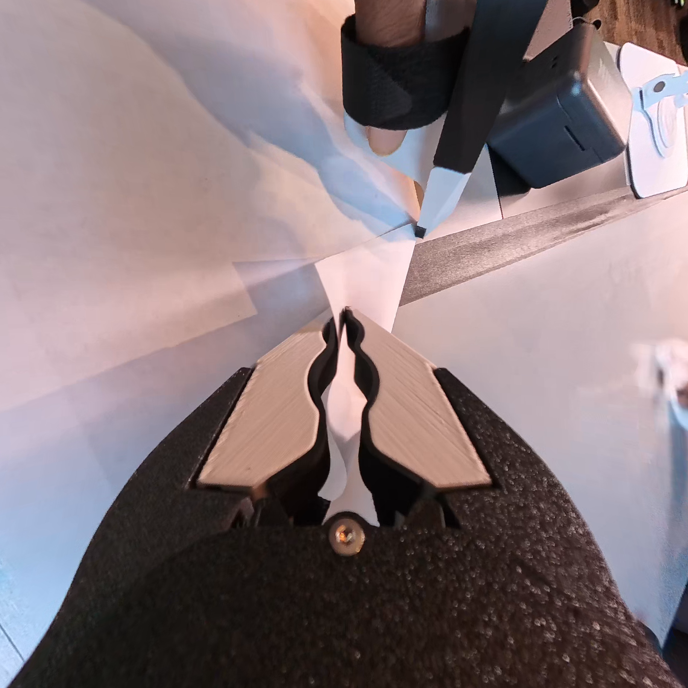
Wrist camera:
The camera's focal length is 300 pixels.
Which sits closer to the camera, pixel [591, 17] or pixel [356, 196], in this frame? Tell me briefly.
In the depth comparison of pixel [591, 17] and pixel [356, 196], the closer one is pixel [356, 196].
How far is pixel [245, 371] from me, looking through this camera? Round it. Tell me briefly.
Looking through the camera, pixel [245, 371] is about 0.10 m away.
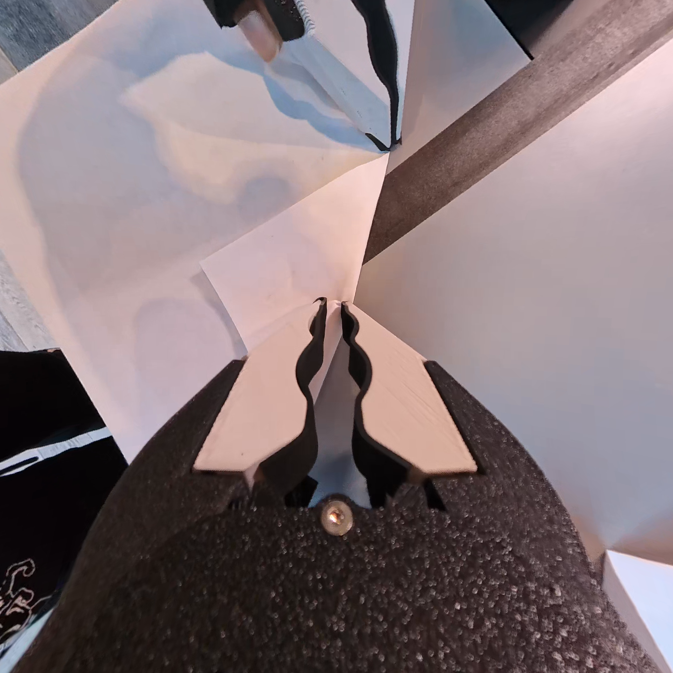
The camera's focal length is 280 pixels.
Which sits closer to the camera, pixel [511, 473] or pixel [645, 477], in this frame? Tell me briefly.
In the depth comparison of pixel [511, 473] and pixel [645, 477], the closer one is pixel [511, 473].
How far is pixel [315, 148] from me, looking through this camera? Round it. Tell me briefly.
Looking through the camera, pixel [315, 148] is about 0.15 m away.
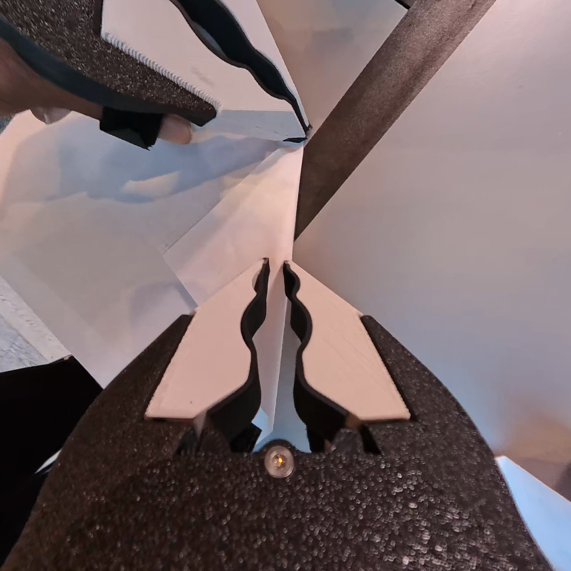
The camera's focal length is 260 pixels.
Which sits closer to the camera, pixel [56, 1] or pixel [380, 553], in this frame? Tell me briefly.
In the depth comparison of pixel [56, 1] and pixel [380, 553], the closer one is pixel [380, 553].
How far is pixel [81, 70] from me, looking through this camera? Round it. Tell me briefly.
Looking through the camera, pixel [81, 70] is about 0.08 m away.
